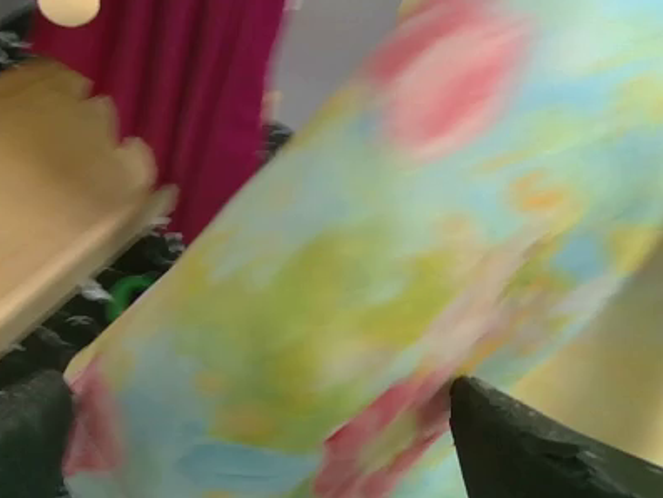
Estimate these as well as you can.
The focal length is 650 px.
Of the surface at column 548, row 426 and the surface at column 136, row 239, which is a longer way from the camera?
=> the surface at column 136, row 239
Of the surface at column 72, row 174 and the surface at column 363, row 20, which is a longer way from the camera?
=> the surface at column 363, row 20
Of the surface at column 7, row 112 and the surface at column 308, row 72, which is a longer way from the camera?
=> the surface at column 308, row 72
